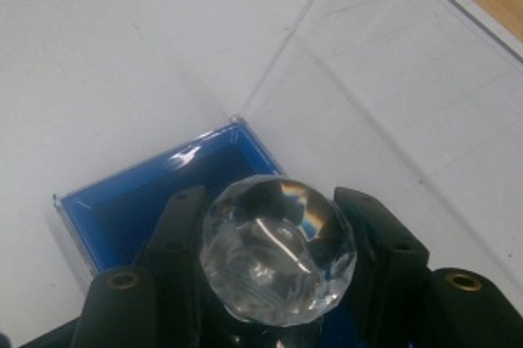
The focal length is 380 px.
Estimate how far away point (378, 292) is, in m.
0.08
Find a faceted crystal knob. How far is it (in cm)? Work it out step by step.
Location: (277, 257)
Opposite edges: (270, 325), (286, 179)
Span in the image = sqrt((286 - 270)**2 + (325 - 179)**2) = 147 px
Real span ~ 3.5 cm
Depth = focal length * real span / span in the image = 380 * 3.5 / 147 = 9.0 cm
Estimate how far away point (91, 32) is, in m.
0.20
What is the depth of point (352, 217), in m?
0.09
